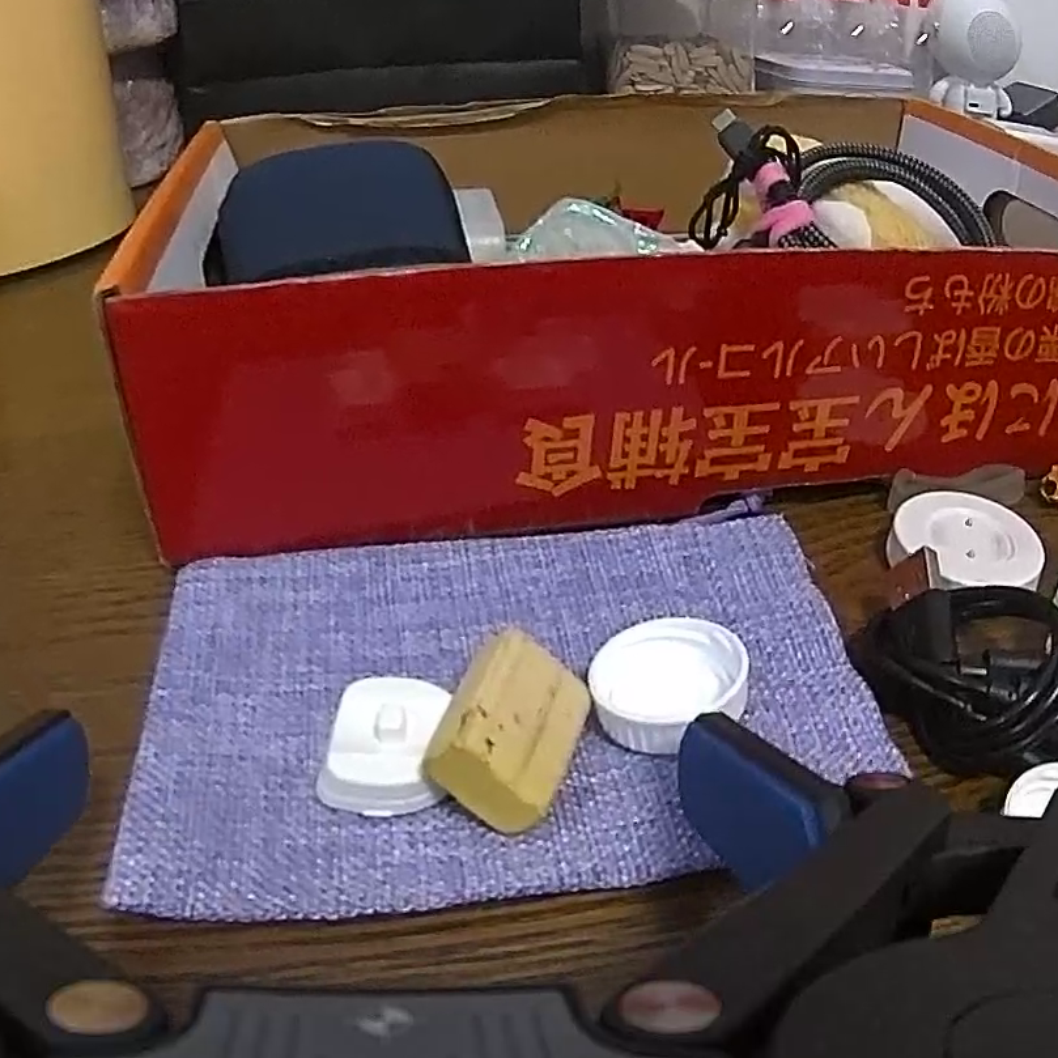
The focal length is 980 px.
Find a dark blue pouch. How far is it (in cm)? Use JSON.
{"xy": [340, 209], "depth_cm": 27.5}
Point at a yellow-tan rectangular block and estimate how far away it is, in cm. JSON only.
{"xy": [510, 726], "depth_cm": 15.7}
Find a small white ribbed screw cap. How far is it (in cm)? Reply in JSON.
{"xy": [667, 680], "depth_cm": 17.1}
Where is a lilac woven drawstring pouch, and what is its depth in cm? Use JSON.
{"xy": [491, 595], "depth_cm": 20.9}
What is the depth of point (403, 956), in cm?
14.2
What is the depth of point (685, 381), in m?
0.209
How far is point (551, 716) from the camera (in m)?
0.163
